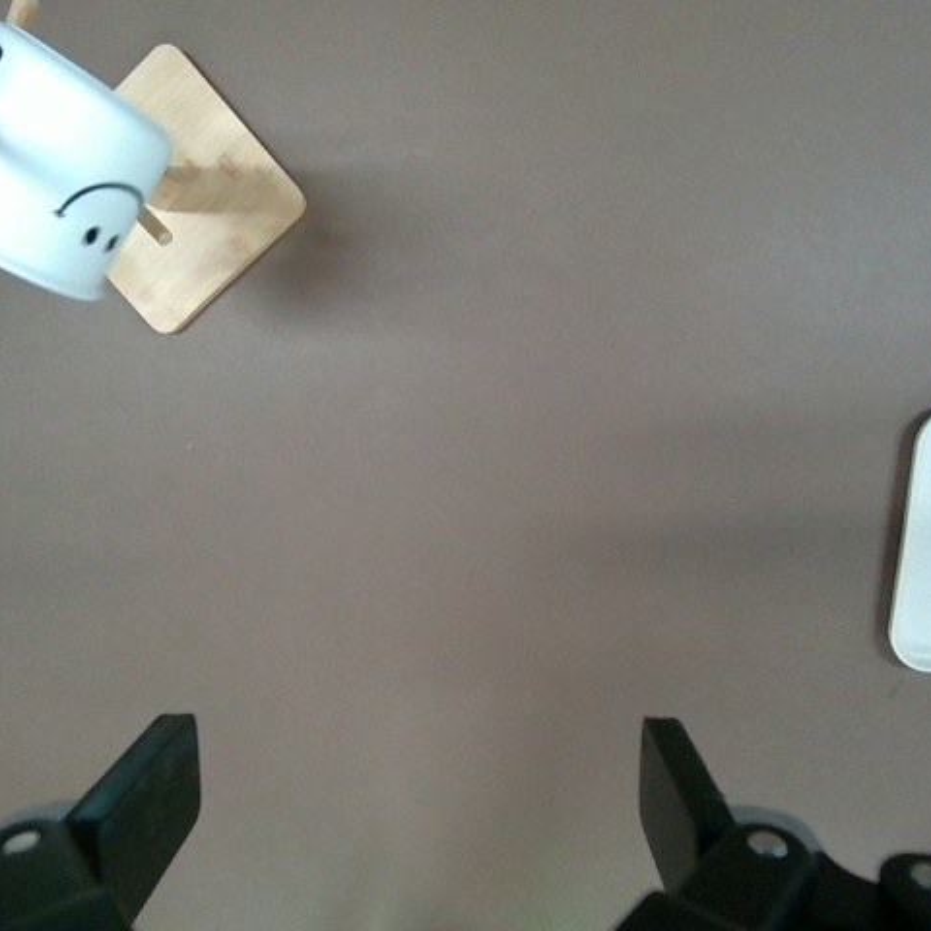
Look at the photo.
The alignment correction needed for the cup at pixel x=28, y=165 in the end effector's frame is 6.7 inches left and 6.9 inches up.
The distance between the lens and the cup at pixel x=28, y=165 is 12.1 inches.
